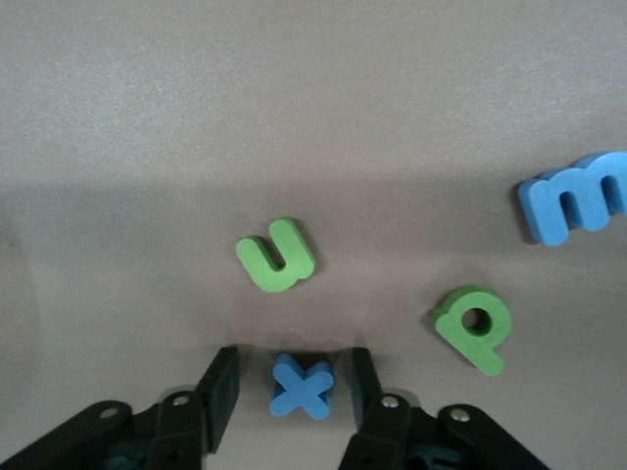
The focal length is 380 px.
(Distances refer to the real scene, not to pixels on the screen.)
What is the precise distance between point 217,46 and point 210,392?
0.390 ft

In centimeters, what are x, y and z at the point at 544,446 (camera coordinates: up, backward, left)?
(-8.6, -15.5, -9.4)

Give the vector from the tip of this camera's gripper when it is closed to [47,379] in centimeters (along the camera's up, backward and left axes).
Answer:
(0.0, -0.1, 10.8)

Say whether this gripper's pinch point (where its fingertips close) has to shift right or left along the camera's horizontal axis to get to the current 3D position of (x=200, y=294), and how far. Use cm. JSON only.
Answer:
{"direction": "left", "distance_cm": 3.6}

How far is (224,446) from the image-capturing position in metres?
0.166

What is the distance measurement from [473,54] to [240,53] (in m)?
0.080

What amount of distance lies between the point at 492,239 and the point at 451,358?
5.0 centimetres

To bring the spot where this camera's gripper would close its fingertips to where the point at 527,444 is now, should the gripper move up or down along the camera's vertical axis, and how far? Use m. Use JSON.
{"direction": "down", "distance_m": 0.023}

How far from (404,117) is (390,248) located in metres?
0.048

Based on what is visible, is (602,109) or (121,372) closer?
(602,109)

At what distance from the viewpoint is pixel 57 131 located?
5.64 inches

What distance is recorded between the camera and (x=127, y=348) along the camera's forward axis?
16.0cm

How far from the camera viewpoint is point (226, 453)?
6.57 inches

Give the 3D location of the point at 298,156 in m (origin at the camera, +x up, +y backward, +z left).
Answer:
(0.030, -0.139, 0.007)

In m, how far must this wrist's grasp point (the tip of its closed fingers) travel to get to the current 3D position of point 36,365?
0.112

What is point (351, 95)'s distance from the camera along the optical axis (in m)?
0.133

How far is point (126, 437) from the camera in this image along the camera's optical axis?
0.347 feet

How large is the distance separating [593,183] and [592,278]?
0.038m

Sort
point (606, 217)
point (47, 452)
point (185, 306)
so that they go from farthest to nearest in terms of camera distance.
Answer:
point (185, 306) > point (606, 217) > point (47, 452)

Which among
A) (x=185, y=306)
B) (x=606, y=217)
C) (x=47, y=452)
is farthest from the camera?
(x=185, y=306)

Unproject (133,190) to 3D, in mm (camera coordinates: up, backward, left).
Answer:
(19, -146, 71)

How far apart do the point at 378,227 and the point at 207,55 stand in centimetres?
8.7

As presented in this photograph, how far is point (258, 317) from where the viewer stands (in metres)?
0.153

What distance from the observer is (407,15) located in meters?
0.127

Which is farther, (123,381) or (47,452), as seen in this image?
(123,381)

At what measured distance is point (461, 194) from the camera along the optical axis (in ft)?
0.452

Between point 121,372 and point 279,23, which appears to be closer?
point 279,23
